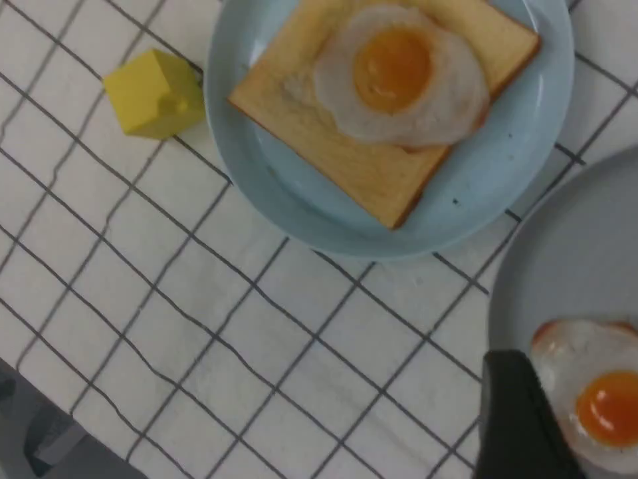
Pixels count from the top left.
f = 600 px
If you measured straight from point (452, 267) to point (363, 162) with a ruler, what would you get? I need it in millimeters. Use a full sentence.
As the crow flies, point (452, 267) to point (363, 162) is 71 mm.

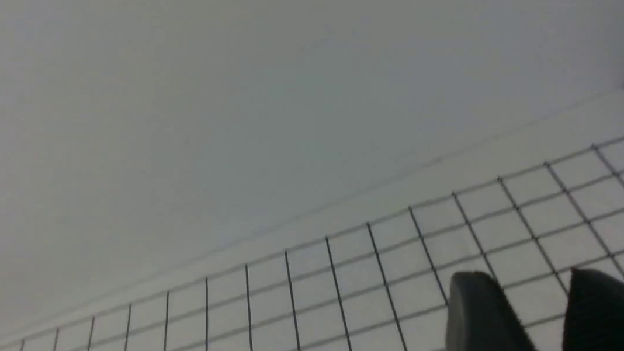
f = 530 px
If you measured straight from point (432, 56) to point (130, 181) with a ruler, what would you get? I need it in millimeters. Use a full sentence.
As the crow flies, point (432, 56) to point (130, 181) is 306 mm.

